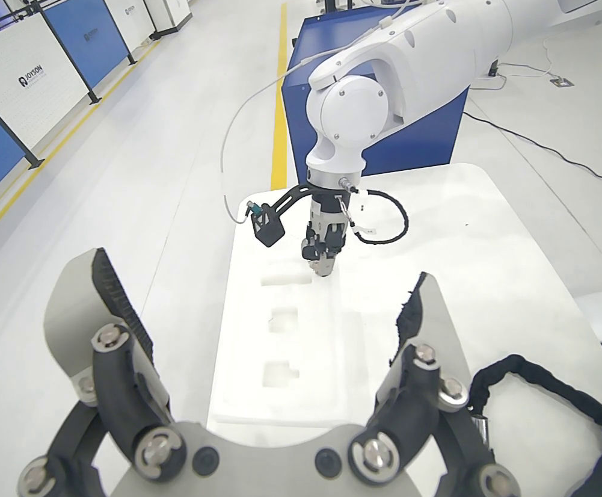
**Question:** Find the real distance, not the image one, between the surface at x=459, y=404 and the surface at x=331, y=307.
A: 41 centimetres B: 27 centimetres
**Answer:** A

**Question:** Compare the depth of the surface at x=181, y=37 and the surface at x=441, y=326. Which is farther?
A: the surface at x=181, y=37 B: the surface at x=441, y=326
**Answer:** A

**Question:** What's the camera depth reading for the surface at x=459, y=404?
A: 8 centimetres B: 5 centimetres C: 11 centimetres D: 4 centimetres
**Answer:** A

